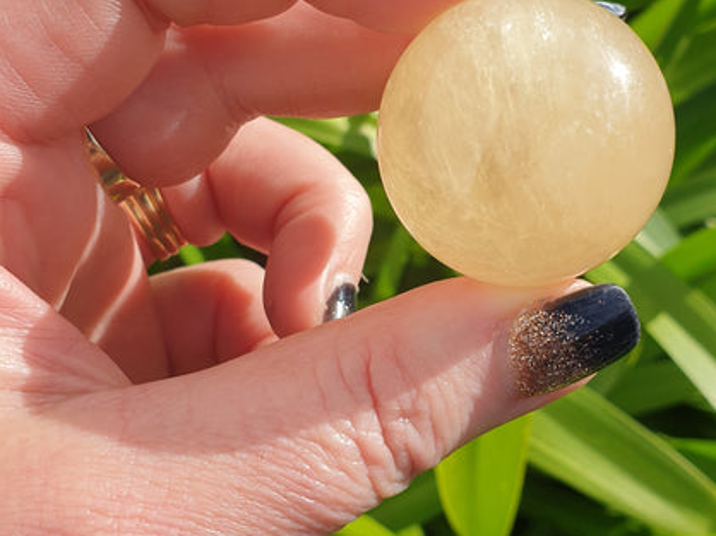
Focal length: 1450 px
Give me a length estimate for the gold ring. In mm, please. Use a full sentence.
Answer: The estimate for the length of the gold ring is 23 mm.
Depth reading at the gold ring in mm? Use a full sentence.
Answer: The camera is separated from the gold ring by 217 mm.
